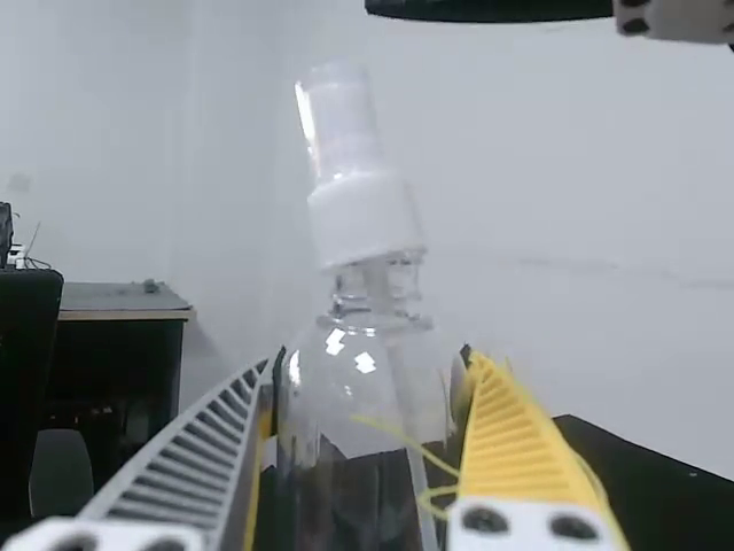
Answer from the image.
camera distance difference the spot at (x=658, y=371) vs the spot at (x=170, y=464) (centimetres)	50
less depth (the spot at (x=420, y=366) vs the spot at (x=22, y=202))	spot at (x=420, y=366)
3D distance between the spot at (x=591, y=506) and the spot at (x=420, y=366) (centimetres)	4
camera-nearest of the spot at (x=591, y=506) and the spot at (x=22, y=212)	spot at (x=591, y=506)
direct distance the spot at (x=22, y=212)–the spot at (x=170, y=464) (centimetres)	141
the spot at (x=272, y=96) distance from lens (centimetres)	121
